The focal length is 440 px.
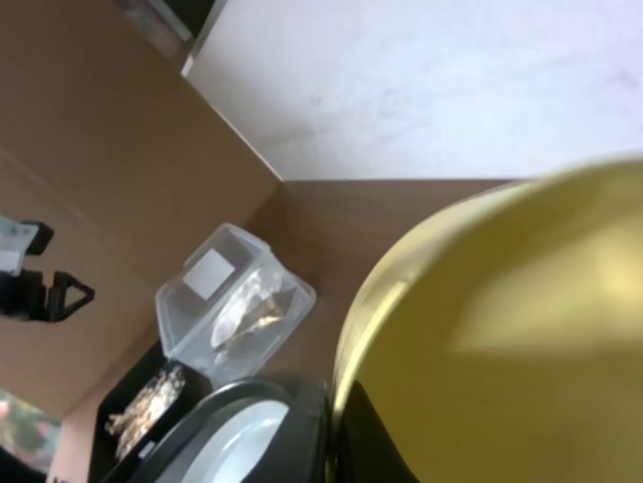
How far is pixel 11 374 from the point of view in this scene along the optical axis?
1015 millimetres

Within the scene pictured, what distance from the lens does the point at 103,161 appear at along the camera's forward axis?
105.4cm

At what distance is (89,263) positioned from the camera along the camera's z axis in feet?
3.477

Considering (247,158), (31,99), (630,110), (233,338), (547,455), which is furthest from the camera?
(247,158)

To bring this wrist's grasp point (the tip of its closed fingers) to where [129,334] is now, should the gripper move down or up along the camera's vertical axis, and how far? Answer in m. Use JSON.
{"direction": "down", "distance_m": 0.201}

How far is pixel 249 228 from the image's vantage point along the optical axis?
113.6 centimetres

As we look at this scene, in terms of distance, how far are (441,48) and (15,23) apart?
100.3 cm

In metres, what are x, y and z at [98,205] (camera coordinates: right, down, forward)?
(-0.537, -0.086, 1.057)

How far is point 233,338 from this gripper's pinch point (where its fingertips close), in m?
0.491

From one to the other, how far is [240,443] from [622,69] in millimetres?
498

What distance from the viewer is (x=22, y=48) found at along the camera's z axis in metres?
0.967

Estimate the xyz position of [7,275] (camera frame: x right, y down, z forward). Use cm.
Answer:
(-40.4, 4.4, 56.5)

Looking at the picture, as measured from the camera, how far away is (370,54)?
49.3cm

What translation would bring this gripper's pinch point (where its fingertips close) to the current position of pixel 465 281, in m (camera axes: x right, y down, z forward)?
(0.045, -0.022, 0.046)

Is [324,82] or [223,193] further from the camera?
[223,193]

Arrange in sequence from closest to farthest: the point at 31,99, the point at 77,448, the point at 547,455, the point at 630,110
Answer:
the point at 547,455 → the point at 630,110 → the point at 77,448 → the point at 31,99

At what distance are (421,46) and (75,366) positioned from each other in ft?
3.511

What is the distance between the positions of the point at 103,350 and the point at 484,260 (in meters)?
1.152

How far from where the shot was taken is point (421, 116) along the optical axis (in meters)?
0.518

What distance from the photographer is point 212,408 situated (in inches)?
22.36

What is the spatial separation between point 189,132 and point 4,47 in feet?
1.363

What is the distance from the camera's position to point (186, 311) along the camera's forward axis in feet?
2.697

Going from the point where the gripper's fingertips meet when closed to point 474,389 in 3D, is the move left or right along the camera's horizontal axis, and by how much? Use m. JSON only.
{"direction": "right", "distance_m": 0.048}

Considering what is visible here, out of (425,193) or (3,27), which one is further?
(3,27)

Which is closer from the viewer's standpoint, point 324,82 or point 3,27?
point 324,82

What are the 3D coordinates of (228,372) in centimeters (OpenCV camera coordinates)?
(-12.3, 17.4, 58.2)

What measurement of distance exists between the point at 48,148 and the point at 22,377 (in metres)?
0.537
